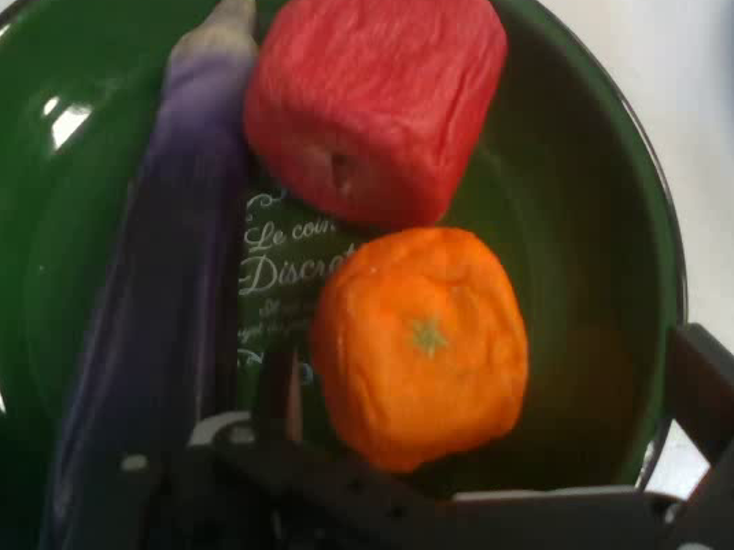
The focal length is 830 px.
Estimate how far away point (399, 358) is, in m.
0.199
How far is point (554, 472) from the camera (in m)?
0.227
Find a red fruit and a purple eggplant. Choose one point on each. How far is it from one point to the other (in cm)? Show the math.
Red fruit: pixel (373, 78), depth ≈ 20.8 cm
Purple eggplant: pixel (161, 303), depth ≈ 20.9 cm
Difference in the image plane ≈ 7.8 cm
Depth difference = 20.9 - 20.8 = 0.1 cm
Total distance = sqrt(difference in the image plane^2 + depth difference^2) = sqrt(7.8^2 + 0.1^2) = 7.8 cm
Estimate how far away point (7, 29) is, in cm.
24.3
